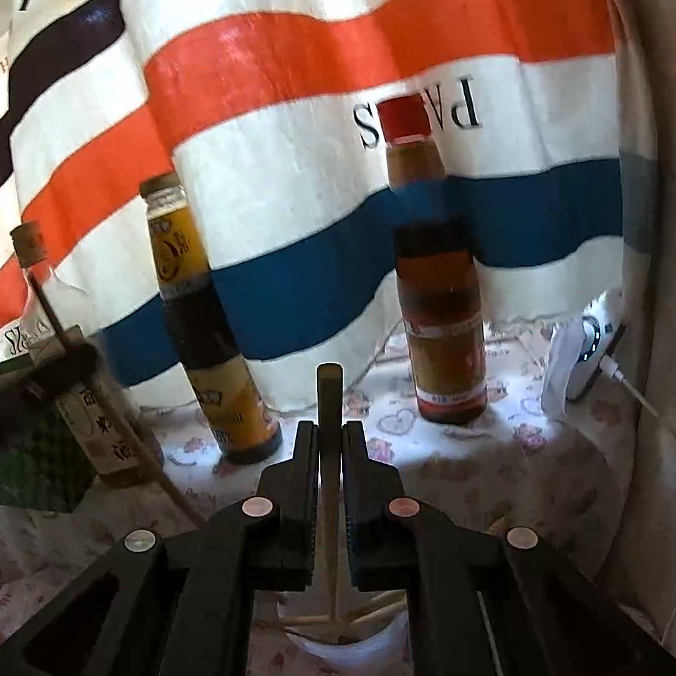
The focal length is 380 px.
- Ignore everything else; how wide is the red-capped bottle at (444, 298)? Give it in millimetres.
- Looks like 57 millimetres.
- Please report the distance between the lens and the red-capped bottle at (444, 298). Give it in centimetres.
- Depth: 27 centimetres.
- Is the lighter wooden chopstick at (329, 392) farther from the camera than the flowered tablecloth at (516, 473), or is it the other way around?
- That would be the flowered tablecloth.
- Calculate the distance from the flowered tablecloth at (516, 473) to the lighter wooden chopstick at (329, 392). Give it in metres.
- The distance is about 0.24 metres.
